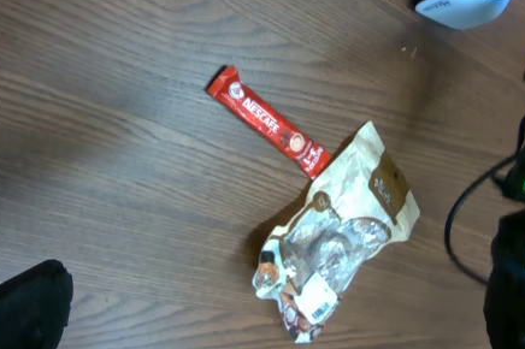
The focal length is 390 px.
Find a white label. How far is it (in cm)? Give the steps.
Pixel: (317, 300)
Endpoints: (303, 313), (329, 286)
Size in pixels = sqrt((329 - 303)**2 + (313 - 286)**2) = 37 px
Actual size ~ 3.9 cm
Distance = focal length * actual size / size in pixels = 390 * 3.9 / 37 = 41.1 cm
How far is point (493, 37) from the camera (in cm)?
52.8
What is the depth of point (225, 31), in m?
0.365
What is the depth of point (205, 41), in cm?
35.8
